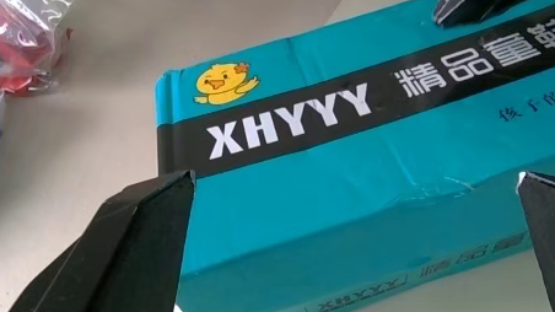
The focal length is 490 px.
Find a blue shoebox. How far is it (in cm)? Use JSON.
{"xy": [357, 150], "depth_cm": 19.3}
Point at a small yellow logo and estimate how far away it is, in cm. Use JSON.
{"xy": [224, 82], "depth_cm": 23.6}
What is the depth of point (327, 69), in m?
0.23
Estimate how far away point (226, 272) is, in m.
0.17
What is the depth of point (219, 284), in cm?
18.0
